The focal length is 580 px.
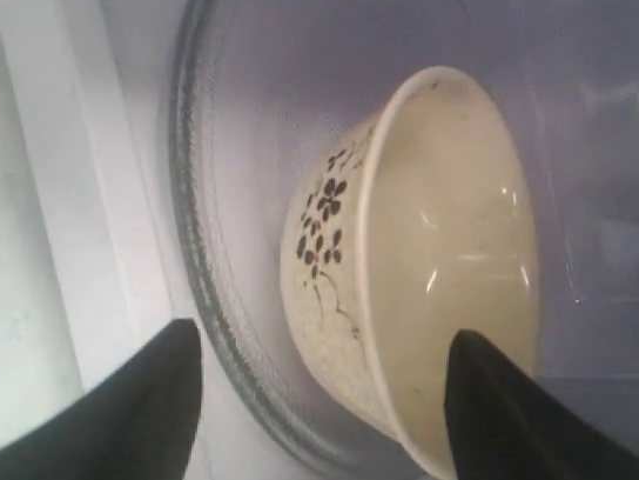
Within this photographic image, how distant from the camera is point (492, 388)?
0.343 feet

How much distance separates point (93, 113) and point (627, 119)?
12.23 inches

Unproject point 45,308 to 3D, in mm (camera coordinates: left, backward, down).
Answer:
(83, -181, 21)

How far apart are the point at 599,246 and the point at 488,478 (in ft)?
0.98

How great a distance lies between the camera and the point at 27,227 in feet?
0.59

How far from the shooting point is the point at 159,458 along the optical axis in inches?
3.62

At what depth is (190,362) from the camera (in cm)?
10.6

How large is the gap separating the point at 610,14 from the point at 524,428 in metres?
0.32

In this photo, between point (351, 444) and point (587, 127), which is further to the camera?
point (587, 127)

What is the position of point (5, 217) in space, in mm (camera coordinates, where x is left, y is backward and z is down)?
(93, -177, -7)

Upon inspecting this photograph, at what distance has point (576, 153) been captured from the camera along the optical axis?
0.36 m

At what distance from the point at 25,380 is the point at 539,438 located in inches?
5.76

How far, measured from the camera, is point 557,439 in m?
0.09

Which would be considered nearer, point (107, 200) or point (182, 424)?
point (182, 424)

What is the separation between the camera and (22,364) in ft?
0.57

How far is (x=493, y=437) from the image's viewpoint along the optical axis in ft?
0.35

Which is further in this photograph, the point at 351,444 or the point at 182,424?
the point at 351,444
